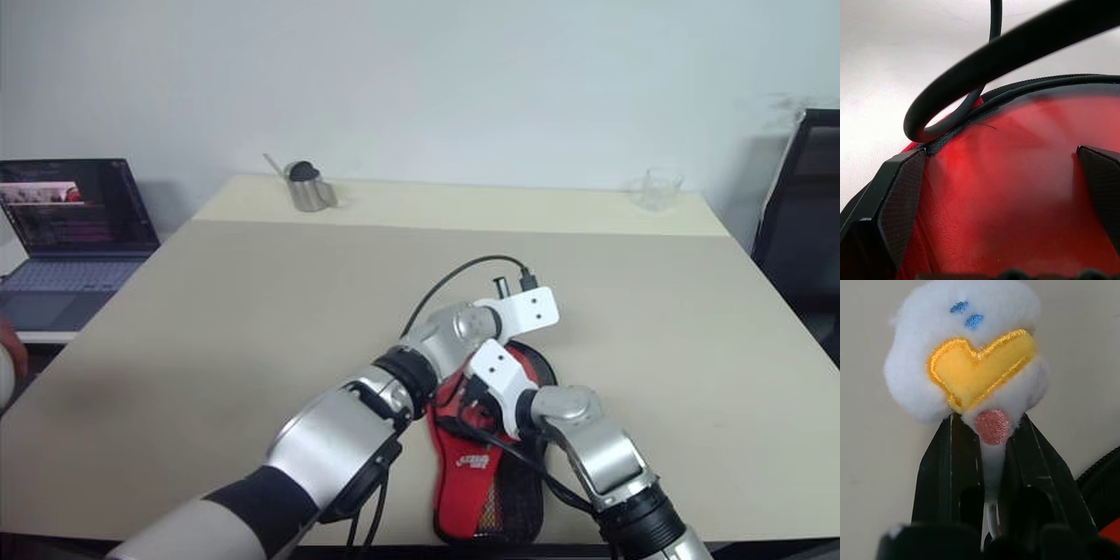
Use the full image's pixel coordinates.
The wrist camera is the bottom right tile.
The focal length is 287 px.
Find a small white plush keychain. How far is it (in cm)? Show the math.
Location: (964, 357)
Edge pixels: (894, 341), (1034, 405)
Size in pixels = √((1034 - 894)² + (405 - 341)²) = 154 px
Actual size ≈ 4.2 cm
Distance = focal length × actual size / size in pixels = 287 × 4.2 / 154 = 7.8 cm
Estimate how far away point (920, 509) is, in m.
0.061
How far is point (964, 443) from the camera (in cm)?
6.8
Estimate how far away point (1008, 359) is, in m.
0.071
